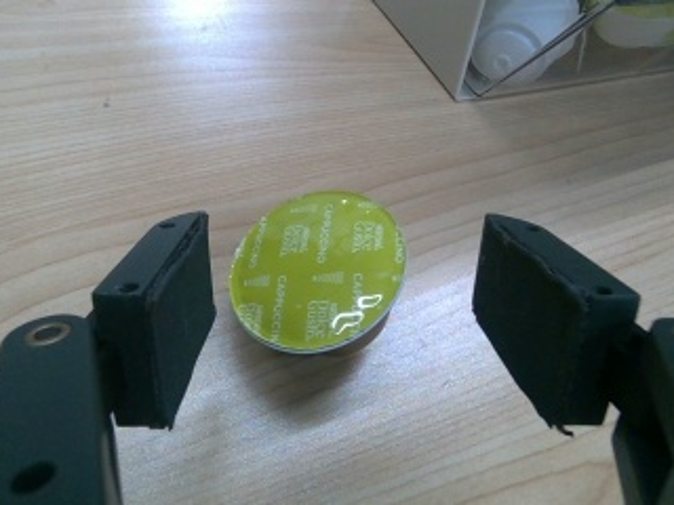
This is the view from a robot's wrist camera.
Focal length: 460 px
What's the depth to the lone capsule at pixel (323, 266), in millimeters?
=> 122 mm
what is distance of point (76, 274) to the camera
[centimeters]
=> 15.4 cm
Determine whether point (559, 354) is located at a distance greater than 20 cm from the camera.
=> Nope
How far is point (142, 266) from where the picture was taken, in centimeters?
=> 8.0 cm
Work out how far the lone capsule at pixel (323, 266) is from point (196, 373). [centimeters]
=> 5.8 cm
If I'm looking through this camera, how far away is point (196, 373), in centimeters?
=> 14.3 cm
